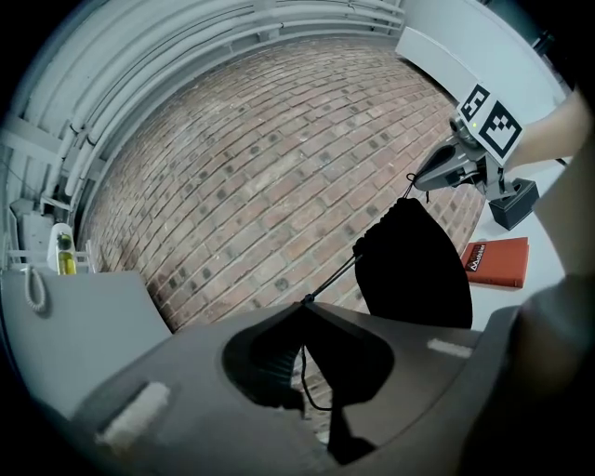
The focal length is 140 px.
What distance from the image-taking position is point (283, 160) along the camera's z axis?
42.5 centimetres

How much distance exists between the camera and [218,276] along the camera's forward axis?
400 millimetres

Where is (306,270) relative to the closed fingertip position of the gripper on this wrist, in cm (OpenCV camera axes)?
(1.2, 4.7, 29.0)

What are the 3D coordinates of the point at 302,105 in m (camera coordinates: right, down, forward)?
(0.013, -0.523, 0.445)

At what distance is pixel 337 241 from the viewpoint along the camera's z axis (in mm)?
406

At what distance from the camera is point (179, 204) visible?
0.42 meters

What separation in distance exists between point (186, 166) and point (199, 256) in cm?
35.5

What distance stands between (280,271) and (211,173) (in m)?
0.41

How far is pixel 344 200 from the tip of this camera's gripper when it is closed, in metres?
0.37

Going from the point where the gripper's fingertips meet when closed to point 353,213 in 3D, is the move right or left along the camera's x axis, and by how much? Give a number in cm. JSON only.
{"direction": "right", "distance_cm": 15.9}

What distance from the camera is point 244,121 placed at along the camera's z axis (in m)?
0.44

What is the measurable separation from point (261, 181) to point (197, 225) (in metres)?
0.26

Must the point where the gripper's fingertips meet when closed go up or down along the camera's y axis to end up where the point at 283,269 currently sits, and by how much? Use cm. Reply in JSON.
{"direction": "down", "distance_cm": 4.5}

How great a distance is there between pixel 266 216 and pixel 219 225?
15.6cm

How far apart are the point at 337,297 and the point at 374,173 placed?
1.381 ft

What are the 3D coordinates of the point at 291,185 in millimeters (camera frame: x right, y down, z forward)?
(-24, -154, 418)

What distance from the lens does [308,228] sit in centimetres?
40.9

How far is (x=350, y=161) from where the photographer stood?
424mm

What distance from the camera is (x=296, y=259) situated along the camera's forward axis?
1.321 feet

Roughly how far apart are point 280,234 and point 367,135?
49.0 cm

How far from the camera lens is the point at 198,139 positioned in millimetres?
437

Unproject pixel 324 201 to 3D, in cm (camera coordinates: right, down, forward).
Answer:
(7.7, -10.4, 41.4)
